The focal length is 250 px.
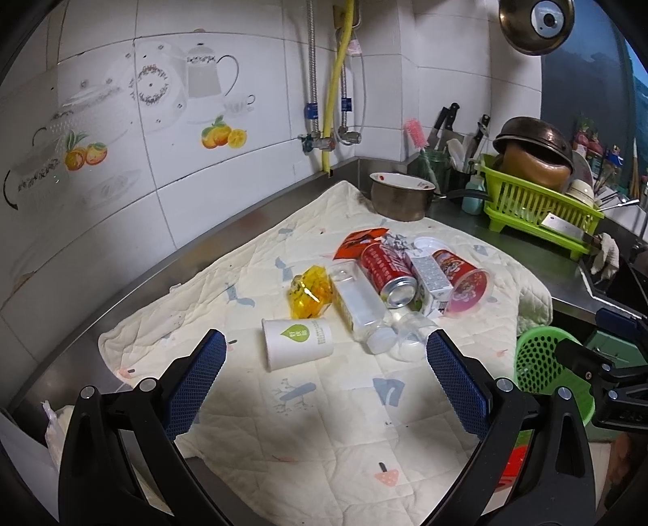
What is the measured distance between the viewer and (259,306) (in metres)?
0.411

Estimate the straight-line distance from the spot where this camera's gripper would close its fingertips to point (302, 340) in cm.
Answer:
17.4

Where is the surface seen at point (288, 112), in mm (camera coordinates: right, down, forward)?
(-84, -332, 481)

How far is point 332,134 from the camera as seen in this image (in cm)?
62.7

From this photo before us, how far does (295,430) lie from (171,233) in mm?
339

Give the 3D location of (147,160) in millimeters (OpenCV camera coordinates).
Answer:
(-257, -146, 268)

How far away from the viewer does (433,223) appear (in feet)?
2.058

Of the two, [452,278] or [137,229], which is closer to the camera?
[137,229]

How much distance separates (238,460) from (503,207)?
0.786 meters

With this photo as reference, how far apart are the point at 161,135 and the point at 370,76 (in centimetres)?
63.0

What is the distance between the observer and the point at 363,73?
1.987 ft

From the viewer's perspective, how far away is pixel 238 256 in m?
0.449

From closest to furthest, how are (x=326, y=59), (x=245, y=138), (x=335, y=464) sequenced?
(x=335, y=464) → (x=245, y=138) → (x=326, y=59)

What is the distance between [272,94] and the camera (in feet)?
1.392

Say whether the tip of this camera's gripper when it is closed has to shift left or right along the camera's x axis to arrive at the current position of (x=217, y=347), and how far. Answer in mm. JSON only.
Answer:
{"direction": "left", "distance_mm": 50}

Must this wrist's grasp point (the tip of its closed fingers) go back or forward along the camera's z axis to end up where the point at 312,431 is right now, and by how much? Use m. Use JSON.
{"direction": "forward", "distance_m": 0.111}

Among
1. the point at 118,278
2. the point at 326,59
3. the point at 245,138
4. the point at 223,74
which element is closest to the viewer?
the point at 118,278

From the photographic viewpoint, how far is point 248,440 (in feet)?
0.743

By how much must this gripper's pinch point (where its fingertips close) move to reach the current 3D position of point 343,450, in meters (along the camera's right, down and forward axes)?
(0.019, 0.176, 0.090)

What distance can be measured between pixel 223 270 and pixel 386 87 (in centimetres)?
68.0

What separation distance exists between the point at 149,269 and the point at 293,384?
28.0cm

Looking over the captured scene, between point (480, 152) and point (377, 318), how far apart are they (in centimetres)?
80.5

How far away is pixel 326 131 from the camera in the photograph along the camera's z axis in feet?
1.944

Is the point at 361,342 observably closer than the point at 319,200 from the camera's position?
Yes

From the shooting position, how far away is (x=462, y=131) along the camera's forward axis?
735 millimetres

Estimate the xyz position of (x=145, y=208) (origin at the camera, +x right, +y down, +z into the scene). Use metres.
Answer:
(-0.266, -0.079, 0.291)

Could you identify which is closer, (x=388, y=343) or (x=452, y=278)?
(x=388, y=343)
